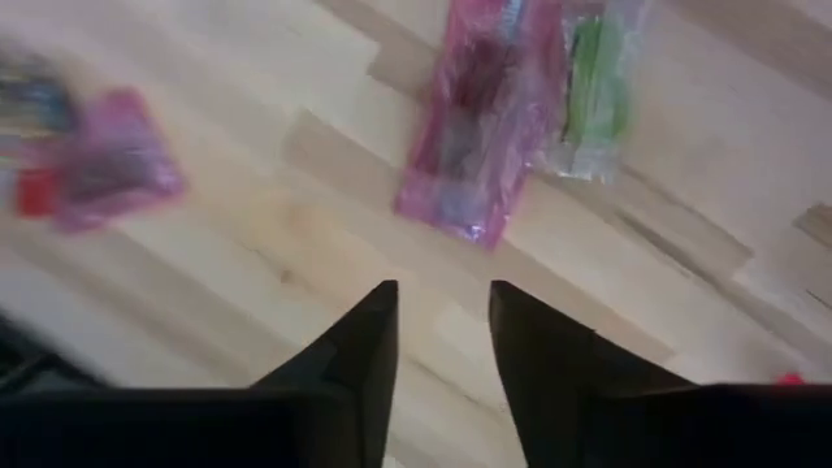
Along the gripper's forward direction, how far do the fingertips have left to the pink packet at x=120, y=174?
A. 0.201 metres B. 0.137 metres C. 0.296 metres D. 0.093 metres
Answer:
B. 0.137 metres
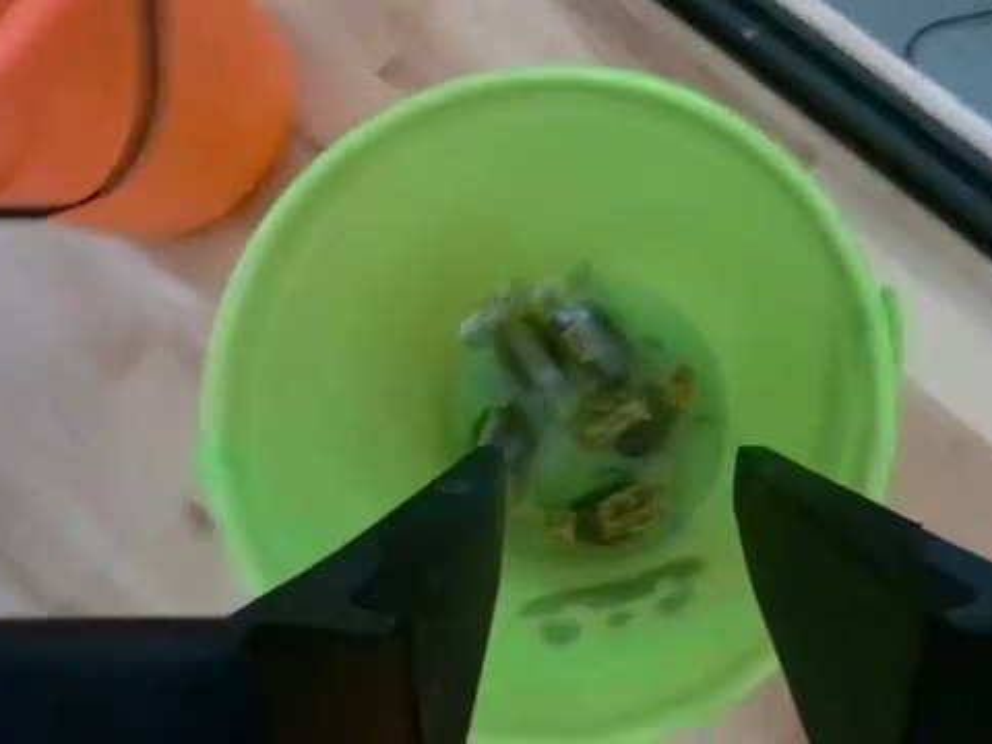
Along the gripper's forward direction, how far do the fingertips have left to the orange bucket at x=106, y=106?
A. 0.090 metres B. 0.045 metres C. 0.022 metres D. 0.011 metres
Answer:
A. 0.090 metres
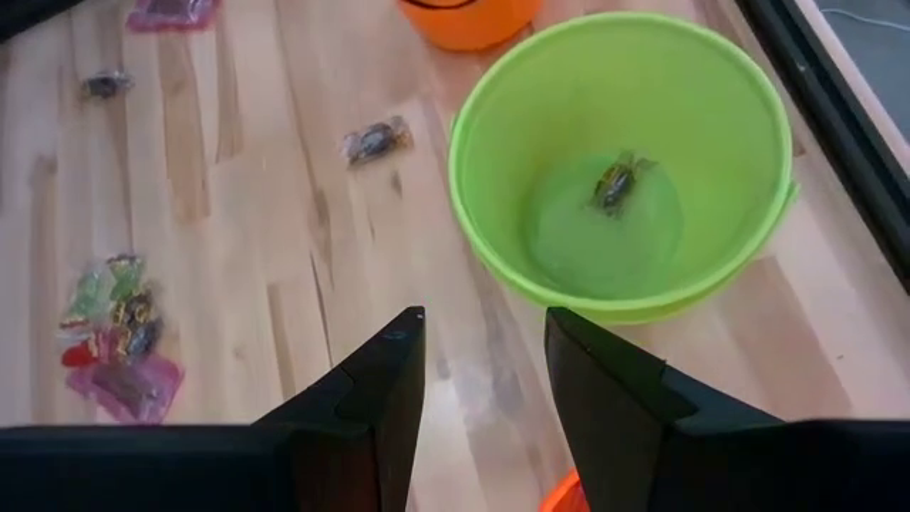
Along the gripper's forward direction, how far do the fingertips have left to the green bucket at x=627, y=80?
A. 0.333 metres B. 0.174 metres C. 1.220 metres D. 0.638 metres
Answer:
B. 0.174 metres
